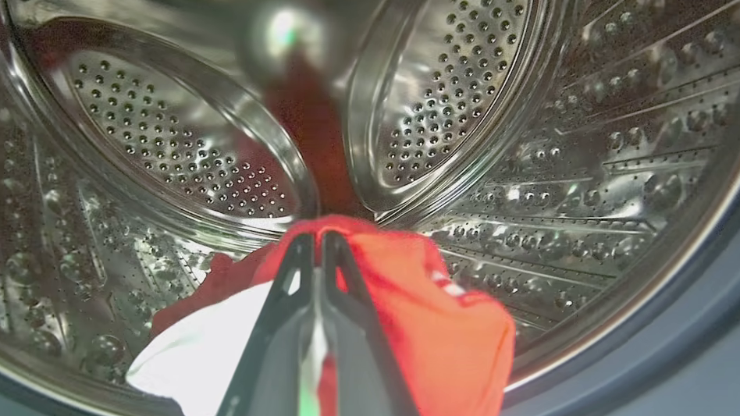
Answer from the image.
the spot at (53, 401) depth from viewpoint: 16 cm
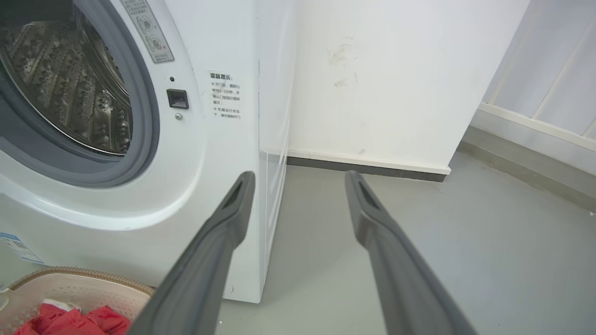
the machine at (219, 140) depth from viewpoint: 27 cm
